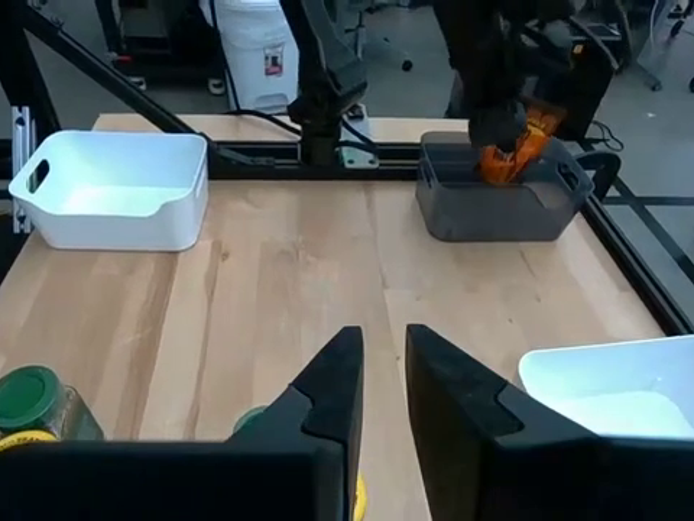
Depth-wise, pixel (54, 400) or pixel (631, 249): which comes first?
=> Pixel (54, 400).
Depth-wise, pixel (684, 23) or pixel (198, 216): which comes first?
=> Pixel (198, 216).
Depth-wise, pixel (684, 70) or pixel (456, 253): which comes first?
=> Pixel (456, 253).
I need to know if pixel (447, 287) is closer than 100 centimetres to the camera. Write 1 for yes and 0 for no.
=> 1
